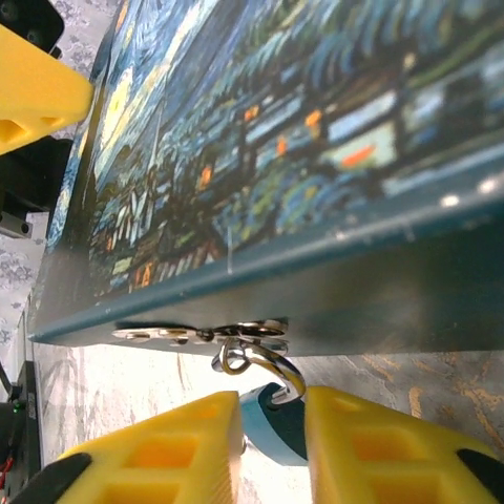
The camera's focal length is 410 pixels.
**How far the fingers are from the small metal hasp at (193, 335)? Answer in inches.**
1.0 inches

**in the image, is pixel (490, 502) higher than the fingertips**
no

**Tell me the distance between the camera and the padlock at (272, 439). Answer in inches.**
4.1 inches

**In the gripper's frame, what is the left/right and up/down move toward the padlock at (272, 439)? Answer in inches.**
0.0 inches to the left and 0.6 inches down

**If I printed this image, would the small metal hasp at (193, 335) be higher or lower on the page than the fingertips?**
higher

